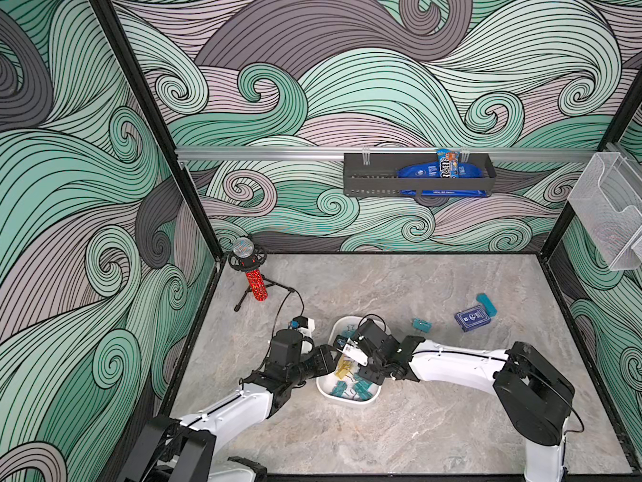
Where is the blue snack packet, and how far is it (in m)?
(448, 159), 0.921 m
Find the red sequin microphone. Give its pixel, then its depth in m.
(246, 257), 0.876 m
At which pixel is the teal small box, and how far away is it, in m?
(490, 308), 1.066 m
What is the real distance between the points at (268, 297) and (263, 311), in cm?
4.8
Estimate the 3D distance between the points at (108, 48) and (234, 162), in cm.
35.3
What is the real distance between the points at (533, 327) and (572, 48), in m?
0.71
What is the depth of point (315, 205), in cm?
113.3
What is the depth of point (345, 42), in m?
0.80
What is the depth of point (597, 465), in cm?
79.6
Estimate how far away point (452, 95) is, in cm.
87.2
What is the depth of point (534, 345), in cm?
100.1
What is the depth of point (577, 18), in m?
0.74
